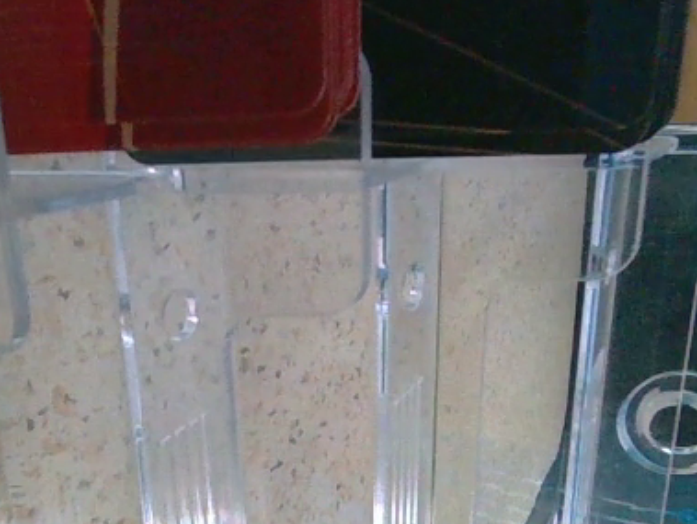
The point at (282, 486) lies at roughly 0.170 meters from the camera.
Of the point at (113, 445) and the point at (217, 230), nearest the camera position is the point at (113, 445).
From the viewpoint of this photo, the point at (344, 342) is 0.194 meters away.
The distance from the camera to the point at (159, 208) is 0.122 meters.
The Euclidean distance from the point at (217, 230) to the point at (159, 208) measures 0.018 meters.
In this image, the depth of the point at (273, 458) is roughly 0.164 meters.
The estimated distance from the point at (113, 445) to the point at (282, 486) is 0.064 meters.
